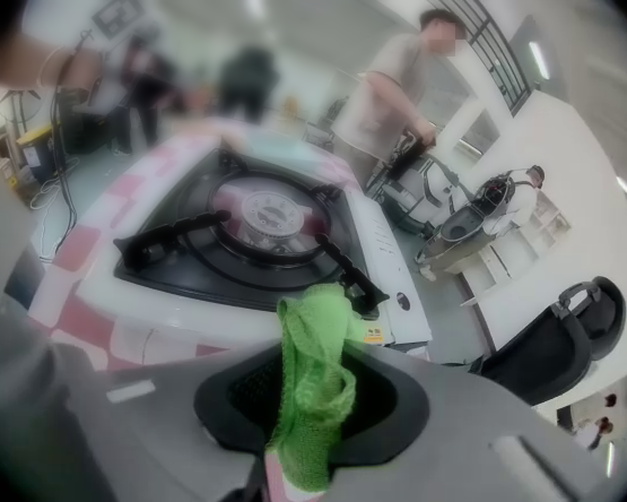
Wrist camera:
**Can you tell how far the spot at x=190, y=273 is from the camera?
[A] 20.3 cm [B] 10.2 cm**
[B]

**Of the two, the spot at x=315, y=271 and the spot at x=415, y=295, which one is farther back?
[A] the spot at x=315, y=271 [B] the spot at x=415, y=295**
[B]

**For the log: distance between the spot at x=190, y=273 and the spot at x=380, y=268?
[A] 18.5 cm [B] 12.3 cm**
[A]

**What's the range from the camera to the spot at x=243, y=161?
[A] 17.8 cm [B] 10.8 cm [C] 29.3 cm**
[A]

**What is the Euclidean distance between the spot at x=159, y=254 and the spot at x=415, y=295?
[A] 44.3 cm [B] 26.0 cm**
[B]

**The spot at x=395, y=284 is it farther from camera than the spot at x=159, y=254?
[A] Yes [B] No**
[A]

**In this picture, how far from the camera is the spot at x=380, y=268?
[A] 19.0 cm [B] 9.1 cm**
[A]

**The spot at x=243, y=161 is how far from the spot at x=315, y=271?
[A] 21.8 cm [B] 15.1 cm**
[B]

